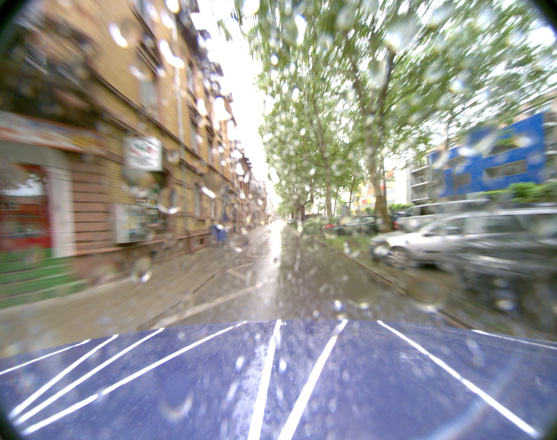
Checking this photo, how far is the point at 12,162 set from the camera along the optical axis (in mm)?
4401

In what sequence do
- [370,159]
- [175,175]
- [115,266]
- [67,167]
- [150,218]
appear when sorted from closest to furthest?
1. [67,167]
2. [115,266]
3. [150,218]
4. [175,175]
5. [370,159]

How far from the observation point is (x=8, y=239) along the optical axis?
14.4ft

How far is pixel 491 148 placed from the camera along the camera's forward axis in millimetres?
23444

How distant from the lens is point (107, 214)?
4947 millimetres

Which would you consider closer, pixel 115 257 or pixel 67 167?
pixel 67 167

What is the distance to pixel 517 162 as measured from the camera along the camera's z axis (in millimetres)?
22348

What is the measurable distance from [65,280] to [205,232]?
23.8ft

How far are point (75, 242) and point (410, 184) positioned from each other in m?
46.1

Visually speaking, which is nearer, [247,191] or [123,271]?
[123,271]

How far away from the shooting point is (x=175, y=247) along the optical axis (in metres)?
7.93

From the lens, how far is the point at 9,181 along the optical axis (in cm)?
438

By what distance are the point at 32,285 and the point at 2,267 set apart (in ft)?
2.97

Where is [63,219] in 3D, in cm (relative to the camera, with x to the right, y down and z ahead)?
(-472, -6, 428)

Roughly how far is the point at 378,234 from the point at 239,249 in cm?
751

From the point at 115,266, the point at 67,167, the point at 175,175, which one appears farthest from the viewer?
the point at 175,175

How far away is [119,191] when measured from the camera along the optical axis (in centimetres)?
538

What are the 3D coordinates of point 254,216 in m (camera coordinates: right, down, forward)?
(-4.32, -1.03, 33.34)

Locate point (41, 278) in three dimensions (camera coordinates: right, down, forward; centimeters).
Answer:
(-502, 119, 412)

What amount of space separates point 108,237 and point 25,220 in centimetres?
342

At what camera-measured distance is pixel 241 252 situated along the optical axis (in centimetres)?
988

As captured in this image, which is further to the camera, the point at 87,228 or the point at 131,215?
the point at 131,215

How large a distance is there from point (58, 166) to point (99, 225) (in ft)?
4.73
